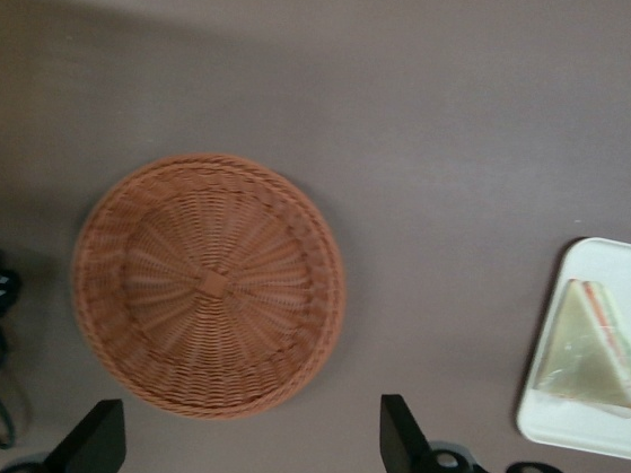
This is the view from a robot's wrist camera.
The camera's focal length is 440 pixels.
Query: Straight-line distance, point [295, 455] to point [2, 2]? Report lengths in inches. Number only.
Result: 24.6
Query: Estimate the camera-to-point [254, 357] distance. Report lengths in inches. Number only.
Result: 20.3
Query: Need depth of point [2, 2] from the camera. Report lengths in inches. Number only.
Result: 19.2
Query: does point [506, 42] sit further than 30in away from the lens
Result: no
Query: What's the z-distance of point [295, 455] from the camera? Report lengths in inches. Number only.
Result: 21.7
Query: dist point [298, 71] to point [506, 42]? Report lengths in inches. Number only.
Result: 9.2
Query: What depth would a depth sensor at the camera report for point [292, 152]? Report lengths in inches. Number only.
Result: 19.8
